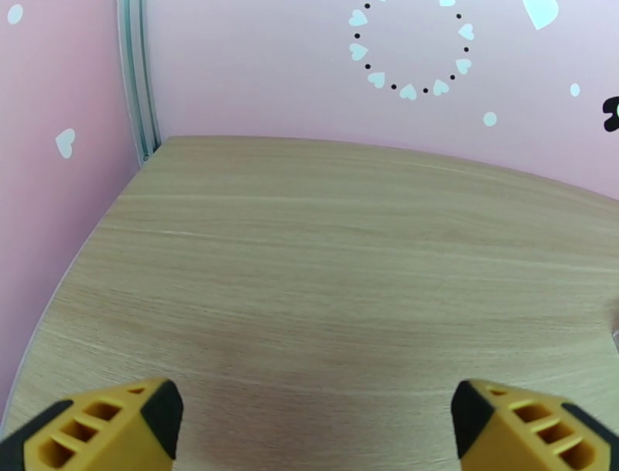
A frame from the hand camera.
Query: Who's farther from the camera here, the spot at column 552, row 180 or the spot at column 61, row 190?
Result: The spot at column 552, row 180
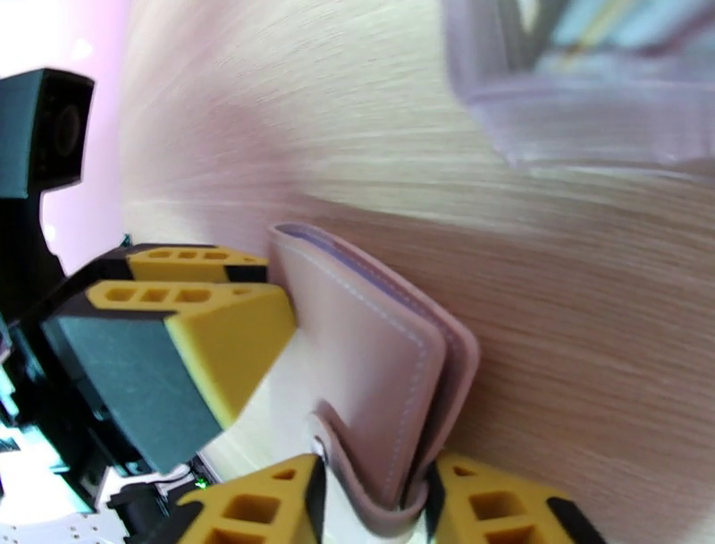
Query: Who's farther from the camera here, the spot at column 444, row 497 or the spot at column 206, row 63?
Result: The spot at column 206, row 63
